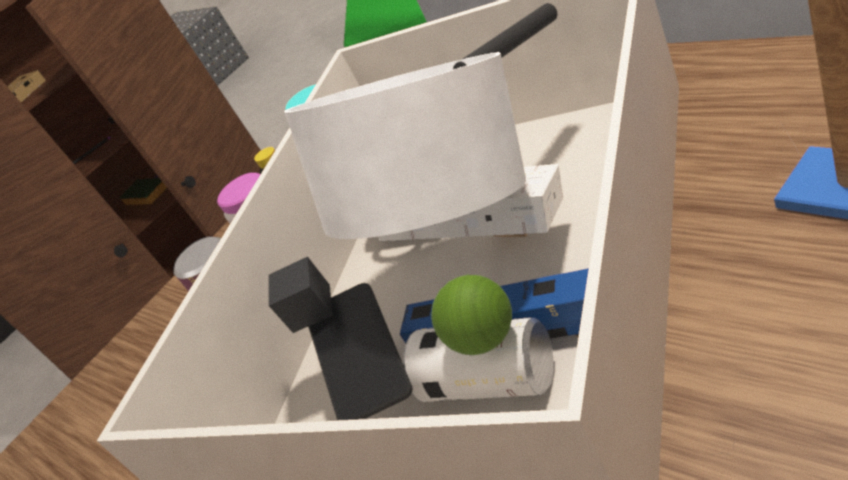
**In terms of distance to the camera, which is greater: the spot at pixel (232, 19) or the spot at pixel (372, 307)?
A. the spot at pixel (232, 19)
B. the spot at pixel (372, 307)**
A. the spot at pixel (232, 19)

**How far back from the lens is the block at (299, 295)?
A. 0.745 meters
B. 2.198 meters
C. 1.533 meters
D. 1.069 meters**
A. 0.745 meters

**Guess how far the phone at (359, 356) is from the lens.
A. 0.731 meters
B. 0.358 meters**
A. 0.731 meters

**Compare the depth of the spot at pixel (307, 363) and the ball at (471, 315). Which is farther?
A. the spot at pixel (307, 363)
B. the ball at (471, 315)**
A. the spot at pixel (307, 363)

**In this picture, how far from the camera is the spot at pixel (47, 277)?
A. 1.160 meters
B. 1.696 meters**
B. 1.696 meters

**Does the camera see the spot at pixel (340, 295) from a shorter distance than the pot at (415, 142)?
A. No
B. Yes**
A. No

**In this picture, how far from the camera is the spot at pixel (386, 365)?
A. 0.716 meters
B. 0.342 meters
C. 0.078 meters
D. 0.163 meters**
A. 0.716 meters

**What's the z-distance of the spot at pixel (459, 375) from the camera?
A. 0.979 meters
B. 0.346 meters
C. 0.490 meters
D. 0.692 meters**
D. 0.692 meters

